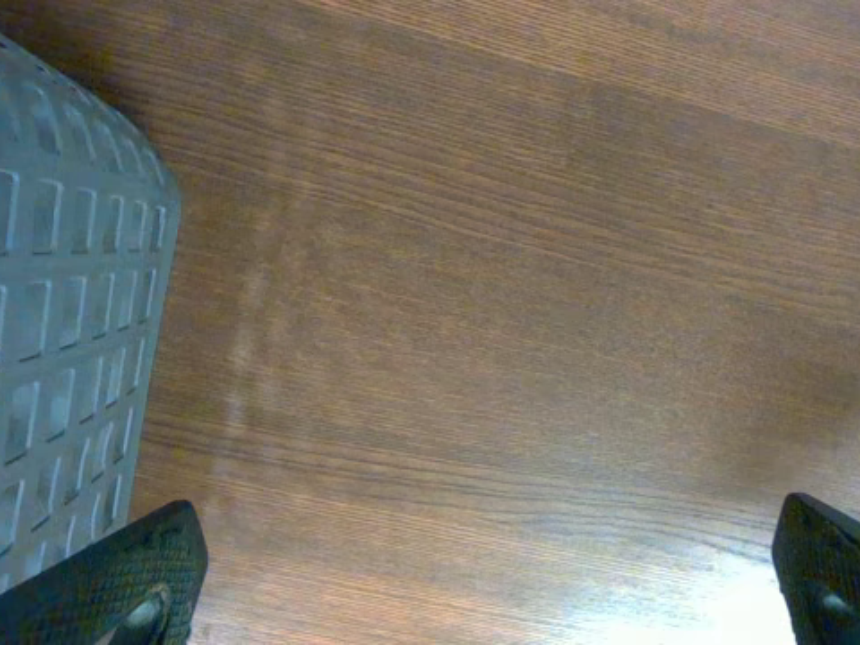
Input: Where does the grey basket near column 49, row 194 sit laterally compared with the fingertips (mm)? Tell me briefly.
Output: About 156 mm to the left, I think.
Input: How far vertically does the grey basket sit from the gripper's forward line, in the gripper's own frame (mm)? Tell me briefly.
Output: Estimate: 24 mm up.
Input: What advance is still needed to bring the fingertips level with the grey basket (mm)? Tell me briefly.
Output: Looks like 130 mm.
